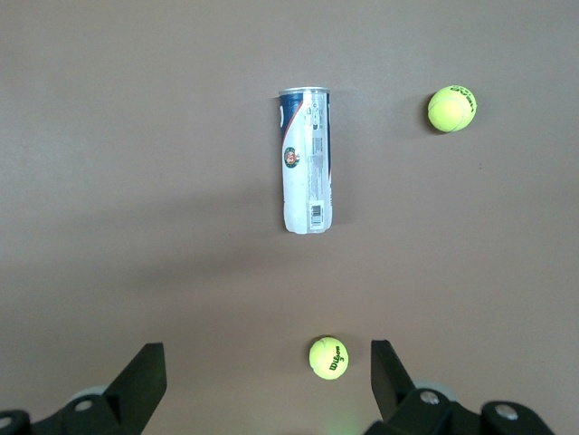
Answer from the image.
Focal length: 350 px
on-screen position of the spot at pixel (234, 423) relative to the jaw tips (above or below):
below
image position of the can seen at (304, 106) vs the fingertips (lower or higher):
higher
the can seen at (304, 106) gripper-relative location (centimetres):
3.2 to the right / 17.5 up / 33.6 forward
